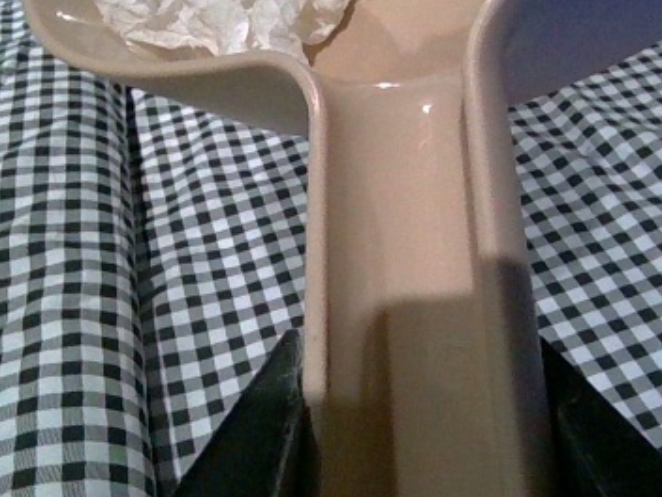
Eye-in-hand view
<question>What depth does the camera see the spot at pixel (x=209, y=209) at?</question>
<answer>58 centimeters</answer>
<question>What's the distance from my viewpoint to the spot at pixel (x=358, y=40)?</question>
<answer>18 centimeters</answer>
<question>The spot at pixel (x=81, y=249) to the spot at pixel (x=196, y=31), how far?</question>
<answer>31 centimeters</answer>
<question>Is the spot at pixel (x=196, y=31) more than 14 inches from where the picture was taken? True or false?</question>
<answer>False</answer>
